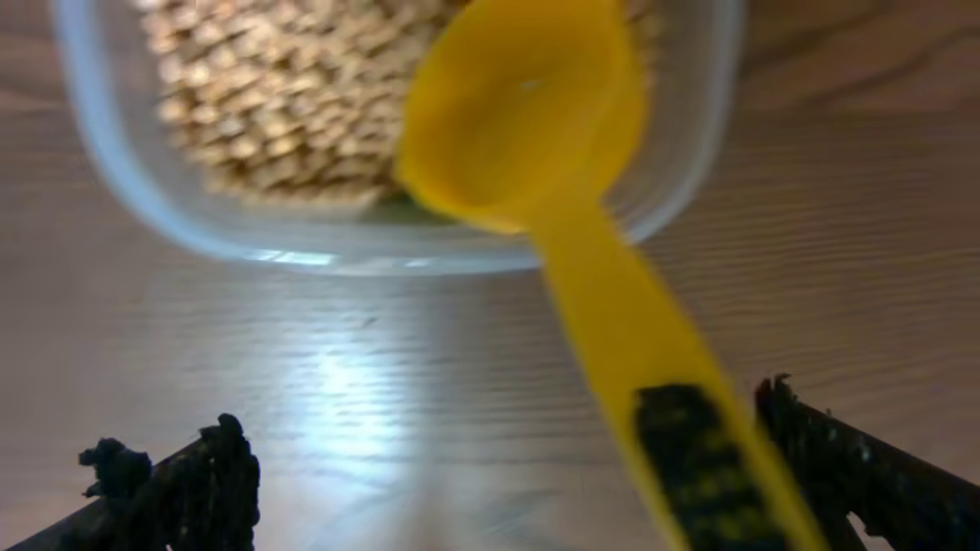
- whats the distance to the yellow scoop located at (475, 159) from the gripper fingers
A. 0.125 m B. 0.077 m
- B.
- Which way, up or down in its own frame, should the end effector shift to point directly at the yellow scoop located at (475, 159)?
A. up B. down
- A.
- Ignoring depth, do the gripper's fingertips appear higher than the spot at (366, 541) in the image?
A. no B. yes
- B.
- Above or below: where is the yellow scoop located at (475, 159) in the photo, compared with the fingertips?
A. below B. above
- B.
